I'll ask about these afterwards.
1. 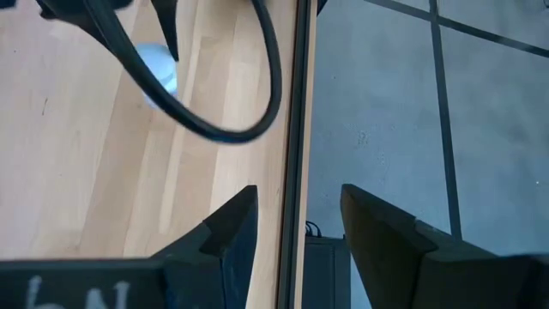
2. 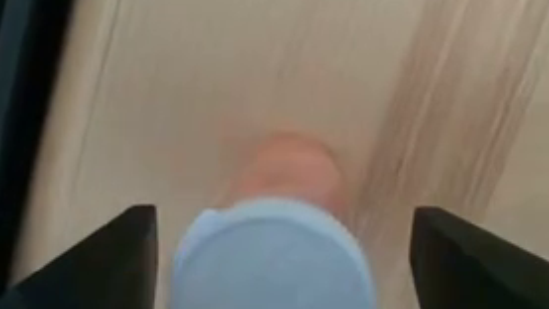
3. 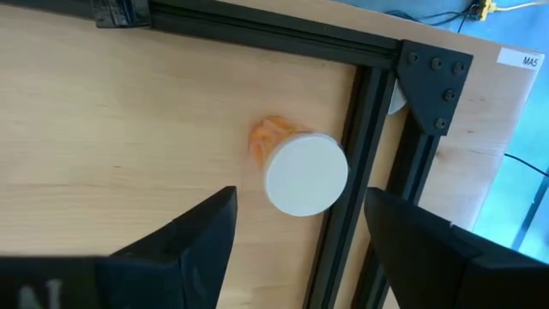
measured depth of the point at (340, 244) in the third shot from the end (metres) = 0.8
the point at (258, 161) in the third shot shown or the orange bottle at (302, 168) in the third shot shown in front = orange bottle at (302, 168) in the third shot shown
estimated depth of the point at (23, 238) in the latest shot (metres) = 0.2
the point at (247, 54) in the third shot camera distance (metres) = 0.2
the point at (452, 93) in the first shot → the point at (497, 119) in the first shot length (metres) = 0.4
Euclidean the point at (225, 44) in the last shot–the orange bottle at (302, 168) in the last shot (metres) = 0.1
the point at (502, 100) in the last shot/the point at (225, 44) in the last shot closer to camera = point at (225, 44) in the last shot
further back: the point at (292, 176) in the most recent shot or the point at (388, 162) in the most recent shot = point at (388, 162) in the most recent shot
